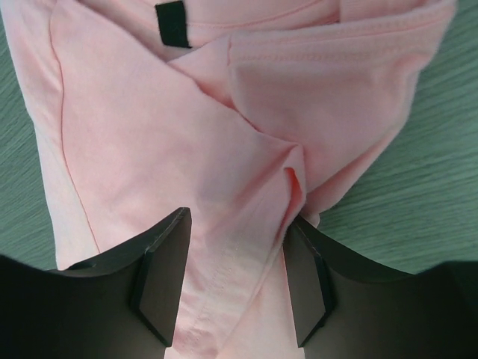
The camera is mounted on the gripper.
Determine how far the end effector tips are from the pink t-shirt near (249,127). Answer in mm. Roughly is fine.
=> 44 millimeters.
